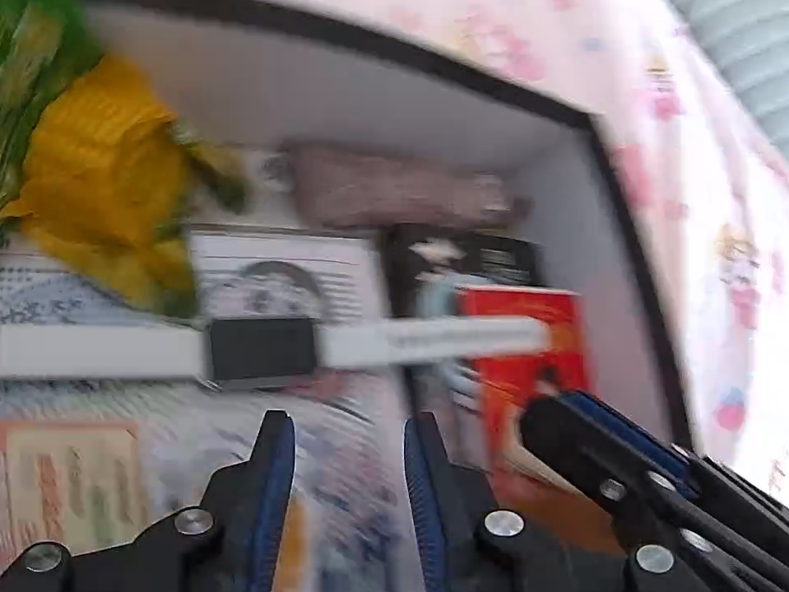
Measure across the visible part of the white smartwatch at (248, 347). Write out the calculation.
Physical size ≈ 2.4 cm
Opposite edges: (248, 317), (248, 388)
Size in pixels = 388 - 317 = 71 px
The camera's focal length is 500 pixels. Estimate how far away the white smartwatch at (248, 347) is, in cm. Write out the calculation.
Depth = focal length × physical size / size in pixels = 500 × 2.4 / 71 = 16.9 cm
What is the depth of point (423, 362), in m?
0.195
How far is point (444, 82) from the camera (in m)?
0.194
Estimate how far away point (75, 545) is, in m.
0.123
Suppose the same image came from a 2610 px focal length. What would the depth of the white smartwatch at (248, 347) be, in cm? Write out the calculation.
Depth = focal length × physical size / size in pixels = 2610 × 2.4 / 71 = 88.2 cm
